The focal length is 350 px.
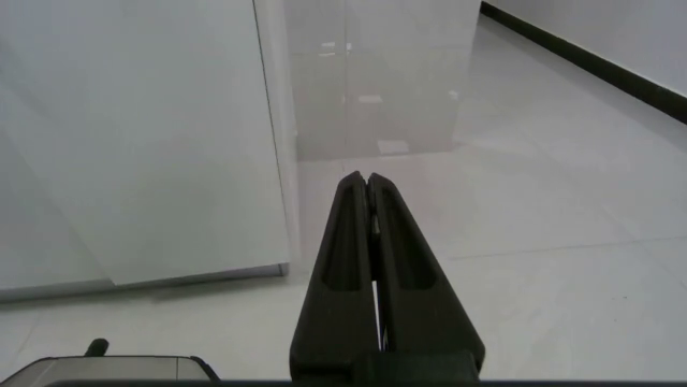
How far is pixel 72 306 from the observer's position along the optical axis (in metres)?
0.83

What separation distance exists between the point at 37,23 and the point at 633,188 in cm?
149.9

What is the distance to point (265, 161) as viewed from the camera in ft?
1.98

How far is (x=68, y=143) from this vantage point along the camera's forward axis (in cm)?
55.1

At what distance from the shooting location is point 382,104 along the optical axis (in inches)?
48.11

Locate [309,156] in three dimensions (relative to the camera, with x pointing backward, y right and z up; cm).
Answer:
(-128.4, -11.3, 14.7)

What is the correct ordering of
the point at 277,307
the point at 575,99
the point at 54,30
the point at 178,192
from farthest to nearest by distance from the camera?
the point at 575,99, the point at 277,307, the point at 178,192, the point at 54,30

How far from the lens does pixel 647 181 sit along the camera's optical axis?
113.3cm

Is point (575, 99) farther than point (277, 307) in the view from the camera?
Yes

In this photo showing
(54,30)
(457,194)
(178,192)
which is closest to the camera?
(54,30)

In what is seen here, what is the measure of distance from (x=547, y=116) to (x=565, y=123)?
6.8 cm

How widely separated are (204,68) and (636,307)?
1040 mm

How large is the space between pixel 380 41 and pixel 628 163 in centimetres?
96.0

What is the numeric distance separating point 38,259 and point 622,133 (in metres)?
1.86

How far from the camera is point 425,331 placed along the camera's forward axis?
0.07m

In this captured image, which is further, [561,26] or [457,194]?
[561,26]

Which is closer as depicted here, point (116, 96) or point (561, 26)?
point (116, 96)

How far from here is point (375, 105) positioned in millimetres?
1222

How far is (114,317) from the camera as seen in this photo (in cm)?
80.7

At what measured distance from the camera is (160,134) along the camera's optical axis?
0.55 m

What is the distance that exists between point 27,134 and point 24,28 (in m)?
0.17

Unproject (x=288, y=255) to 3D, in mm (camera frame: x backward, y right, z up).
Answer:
(-762, -114, -128)

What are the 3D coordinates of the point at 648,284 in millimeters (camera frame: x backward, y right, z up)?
(-856, 767, -216)
